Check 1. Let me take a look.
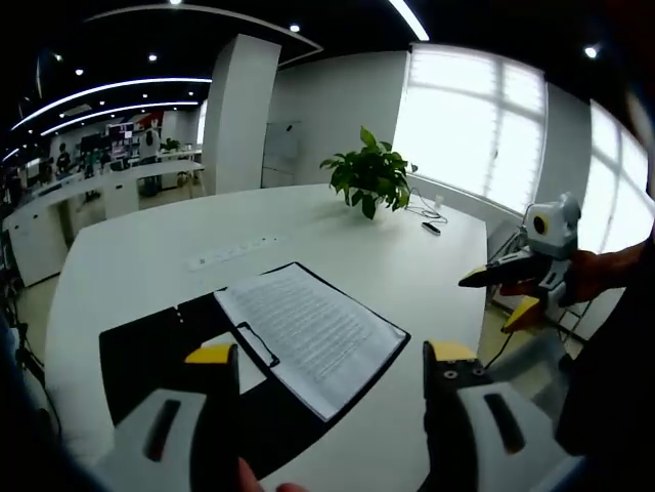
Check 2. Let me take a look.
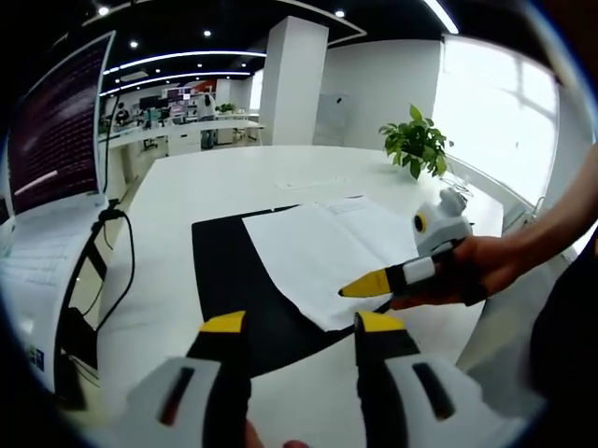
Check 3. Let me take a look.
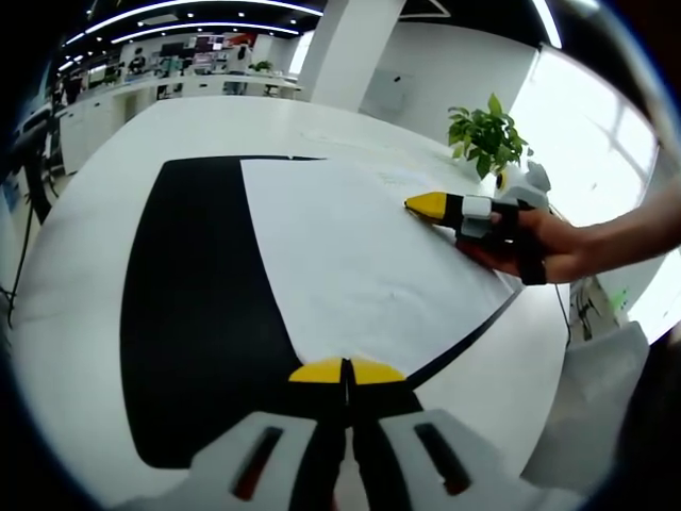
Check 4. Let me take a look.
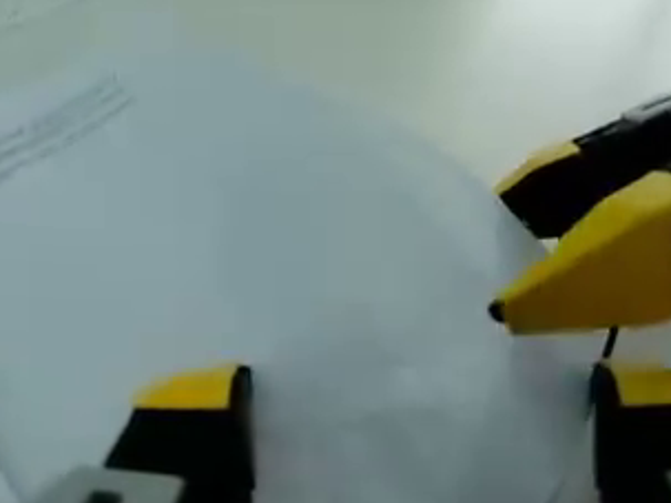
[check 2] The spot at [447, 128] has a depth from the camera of 1.76 m.
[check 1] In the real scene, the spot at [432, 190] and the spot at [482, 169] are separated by 0.65 m, point to point.
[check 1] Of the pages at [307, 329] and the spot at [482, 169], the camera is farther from the spot at [482, 169].
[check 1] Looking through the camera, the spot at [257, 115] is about 2.42 m away.
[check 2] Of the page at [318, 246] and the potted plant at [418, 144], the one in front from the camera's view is the page.
